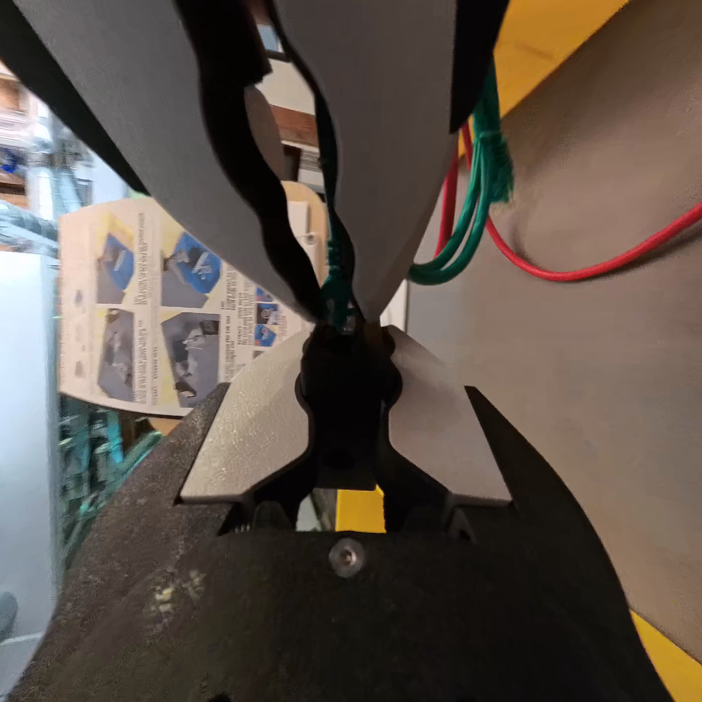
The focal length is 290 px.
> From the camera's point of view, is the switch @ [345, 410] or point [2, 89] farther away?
I think point [2, 89].
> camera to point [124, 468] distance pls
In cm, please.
Looks like 417cm.
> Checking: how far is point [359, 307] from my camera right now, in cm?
9cm.
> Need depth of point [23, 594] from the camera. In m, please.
The camera is 2.25m from point [23, 594].
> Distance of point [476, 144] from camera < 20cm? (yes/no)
Yes
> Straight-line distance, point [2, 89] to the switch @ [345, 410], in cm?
Close to 415cm.
